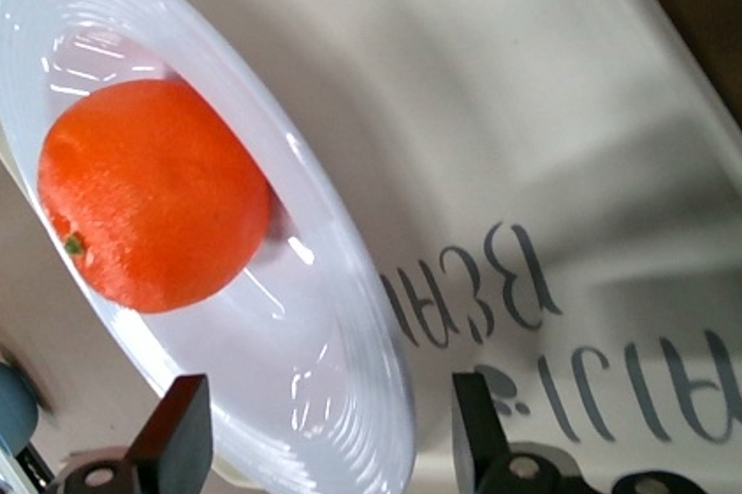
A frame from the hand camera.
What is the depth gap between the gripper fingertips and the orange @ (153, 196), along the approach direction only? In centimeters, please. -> 3.3 centimeters more.
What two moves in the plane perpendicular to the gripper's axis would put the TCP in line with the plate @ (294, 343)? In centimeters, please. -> The in-plane displacement from the gripper axis to the plate @ (294, 343) amounts to 2.0 centimeters left and 2.7 centimeters down.
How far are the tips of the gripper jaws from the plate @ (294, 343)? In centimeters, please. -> About 10.7 centimeters straight-line.
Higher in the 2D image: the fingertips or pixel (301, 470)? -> In the 2D image, the fingertips appear higher than pixel (301, 470).
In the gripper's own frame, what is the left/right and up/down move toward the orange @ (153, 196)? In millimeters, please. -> It's 51 millimeters left and 44 millimeters up in the gripper's frame.
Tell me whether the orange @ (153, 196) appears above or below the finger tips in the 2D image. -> In the 2D image, the orange @ (153, 196) is above the finger tips.
